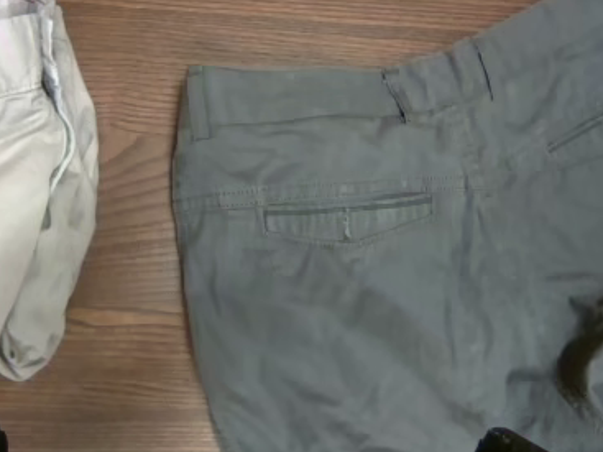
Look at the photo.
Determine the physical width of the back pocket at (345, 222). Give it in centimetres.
3.3 cm
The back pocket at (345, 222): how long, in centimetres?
12.8 cm
